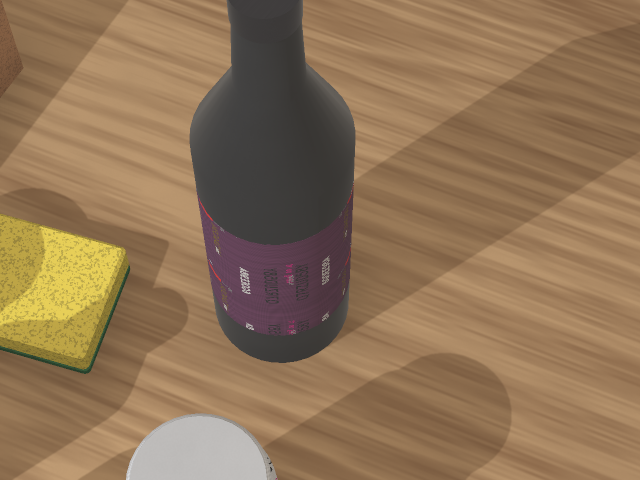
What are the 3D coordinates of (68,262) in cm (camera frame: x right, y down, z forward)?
(-14.0, 1.2, 83.8)

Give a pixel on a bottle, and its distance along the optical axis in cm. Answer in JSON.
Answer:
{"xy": [275, 189], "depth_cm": 66.5}

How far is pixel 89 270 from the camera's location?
0.836 meters

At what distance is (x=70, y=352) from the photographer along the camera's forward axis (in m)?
0.815

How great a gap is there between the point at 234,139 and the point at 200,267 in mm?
222

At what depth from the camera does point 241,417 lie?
0.825m

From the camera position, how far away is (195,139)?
2.231 ft

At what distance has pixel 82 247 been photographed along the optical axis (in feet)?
2.762

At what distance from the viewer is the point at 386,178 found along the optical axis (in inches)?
35.05

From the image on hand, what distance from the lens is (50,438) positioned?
82.0 centimetres

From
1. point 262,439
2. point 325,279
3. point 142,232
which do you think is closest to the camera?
point 325,279

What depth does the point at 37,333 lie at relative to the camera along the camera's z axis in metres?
0.819

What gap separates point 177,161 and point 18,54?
118 millimetres

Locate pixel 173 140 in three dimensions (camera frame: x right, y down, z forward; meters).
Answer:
(-0.088, -0.059, 0.902)

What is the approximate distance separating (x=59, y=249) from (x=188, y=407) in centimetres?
11.4

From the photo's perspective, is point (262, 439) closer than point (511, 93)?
Yes

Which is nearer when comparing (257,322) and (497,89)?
(257,322)

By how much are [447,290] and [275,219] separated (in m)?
0.204
